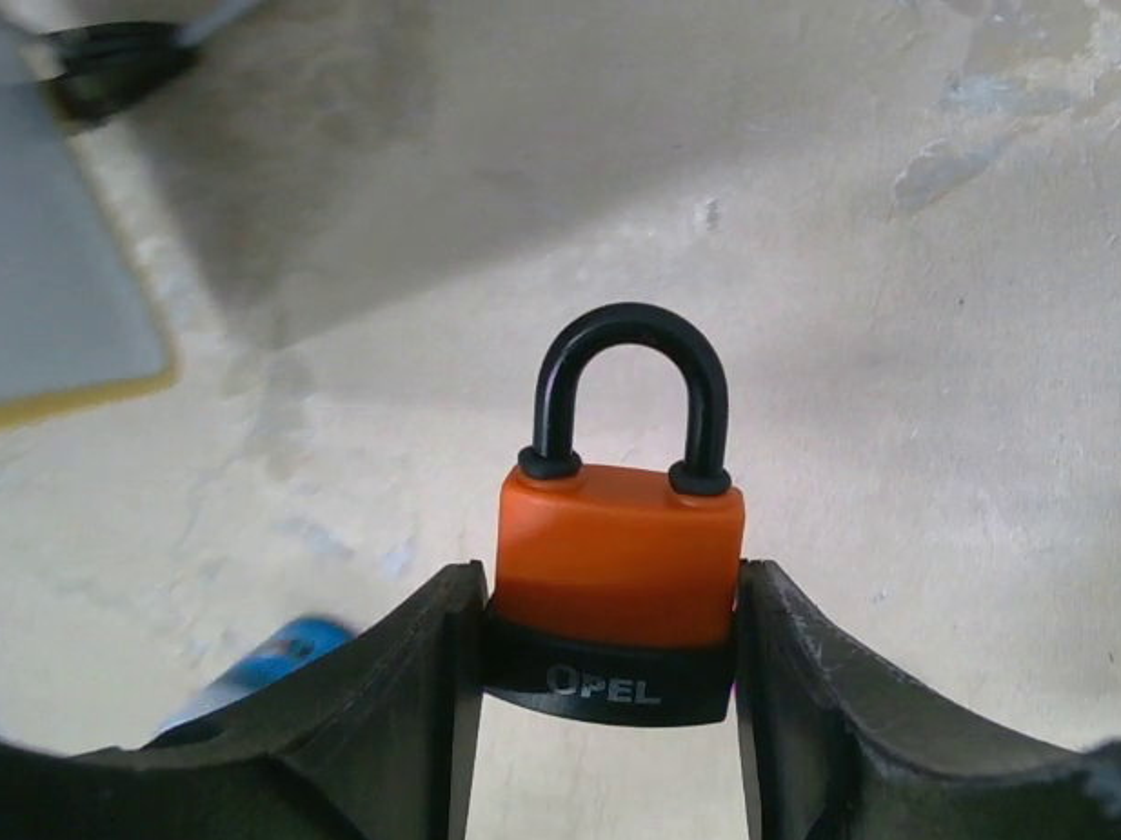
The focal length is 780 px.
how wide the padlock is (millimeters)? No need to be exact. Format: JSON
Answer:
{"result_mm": 40}
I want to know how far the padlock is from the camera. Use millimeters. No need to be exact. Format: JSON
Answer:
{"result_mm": 131}
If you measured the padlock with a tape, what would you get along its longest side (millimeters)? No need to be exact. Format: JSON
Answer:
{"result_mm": 70}
